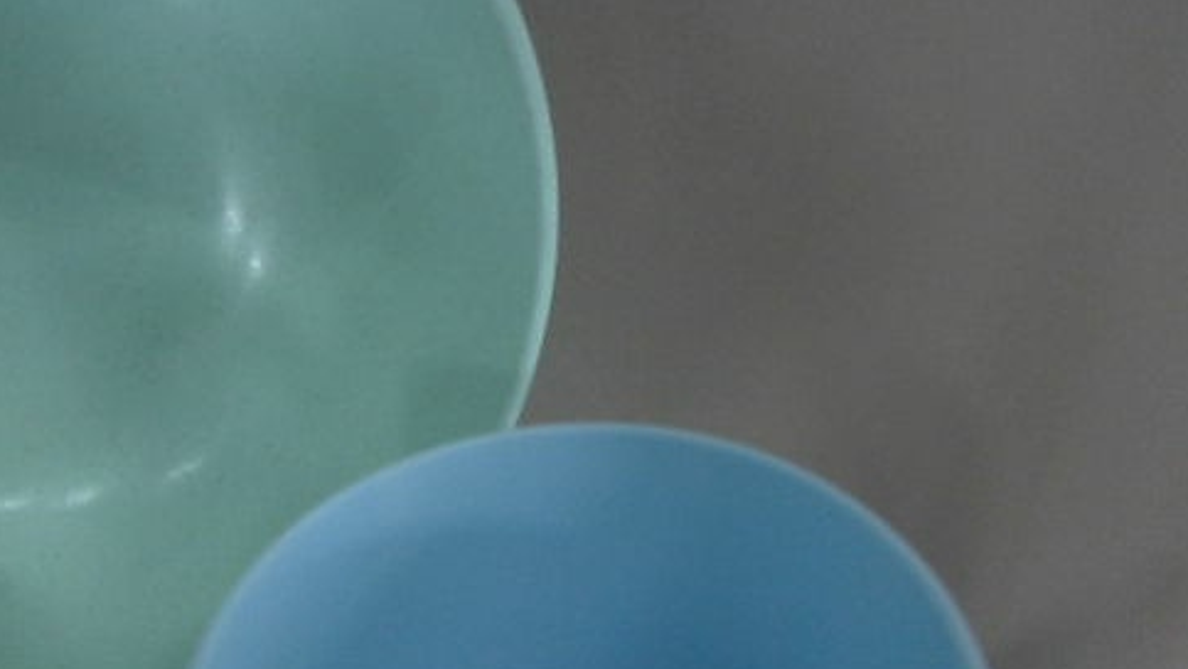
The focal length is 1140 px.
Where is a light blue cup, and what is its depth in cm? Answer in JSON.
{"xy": [653, 616], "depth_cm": 15.2}
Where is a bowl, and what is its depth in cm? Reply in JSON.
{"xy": [134, 185], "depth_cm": 17.8}
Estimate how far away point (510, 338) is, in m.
0.163
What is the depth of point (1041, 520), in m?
0.377
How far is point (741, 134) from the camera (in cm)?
25.3
